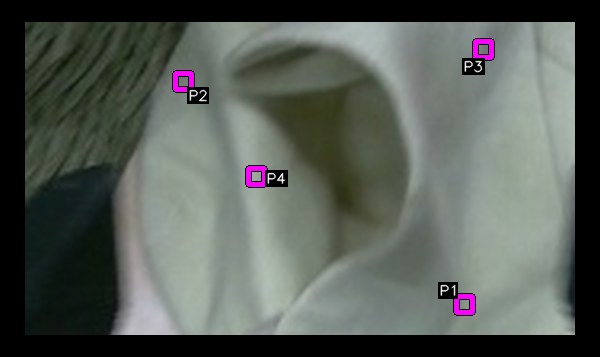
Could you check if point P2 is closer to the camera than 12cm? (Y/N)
N

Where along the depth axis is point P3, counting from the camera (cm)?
approximately 17.6cm

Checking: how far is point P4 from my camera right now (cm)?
approximately 17.7cm

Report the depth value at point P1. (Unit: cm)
approximately 18.8cm

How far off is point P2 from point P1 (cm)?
approximately 9.8cm

